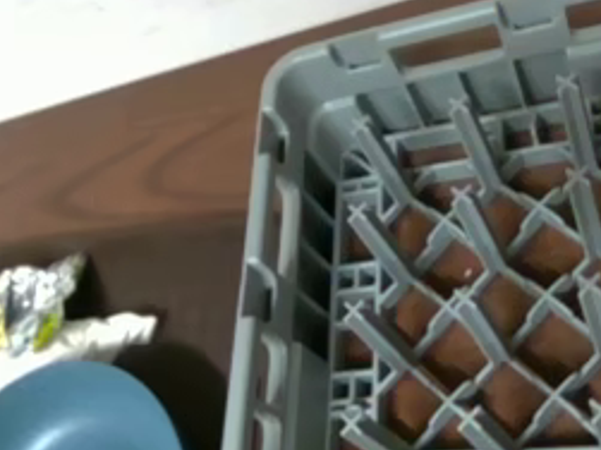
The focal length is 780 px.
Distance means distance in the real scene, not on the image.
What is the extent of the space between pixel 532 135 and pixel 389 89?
0.088 meters

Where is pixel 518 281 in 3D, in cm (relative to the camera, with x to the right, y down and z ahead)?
(11.7, 3.0, 41.5)

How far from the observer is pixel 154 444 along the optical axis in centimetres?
46.1

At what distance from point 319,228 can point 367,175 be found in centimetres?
5.2

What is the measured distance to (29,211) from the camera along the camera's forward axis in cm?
64.5

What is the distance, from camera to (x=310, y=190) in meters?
0.467

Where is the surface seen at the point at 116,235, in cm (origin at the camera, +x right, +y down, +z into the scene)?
(-13.7, 0.8, 58.2)

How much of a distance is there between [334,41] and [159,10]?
0.675 feet

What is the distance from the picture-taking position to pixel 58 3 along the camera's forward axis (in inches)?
23.32

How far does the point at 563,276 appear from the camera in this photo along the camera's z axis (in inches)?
16.05

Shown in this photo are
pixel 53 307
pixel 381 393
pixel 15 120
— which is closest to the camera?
pixel 381 393

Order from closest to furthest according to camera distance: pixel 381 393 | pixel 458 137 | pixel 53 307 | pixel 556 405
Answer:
pixel 556 405 < pixel 381 393 < pixel 458 137 < pixel 53 307

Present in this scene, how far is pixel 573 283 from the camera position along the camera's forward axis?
0.402m

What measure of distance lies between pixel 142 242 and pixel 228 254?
78 millimetres

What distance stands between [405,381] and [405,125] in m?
0.163

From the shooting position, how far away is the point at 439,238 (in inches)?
17.64

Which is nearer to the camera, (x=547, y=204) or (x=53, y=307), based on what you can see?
(x=547, y=204)

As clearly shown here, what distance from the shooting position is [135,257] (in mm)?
564

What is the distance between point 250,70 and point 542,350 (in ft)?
1.064

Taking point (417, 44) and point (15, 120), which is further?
point (15, 120)

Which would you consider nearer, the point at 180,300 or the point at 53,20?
the point at 180,300

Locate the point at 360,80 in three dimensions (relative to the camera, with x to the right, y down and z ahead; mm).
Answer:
(35, -85, 459)

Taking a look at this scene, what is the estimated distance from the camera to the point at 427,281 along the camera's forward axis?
447 mm
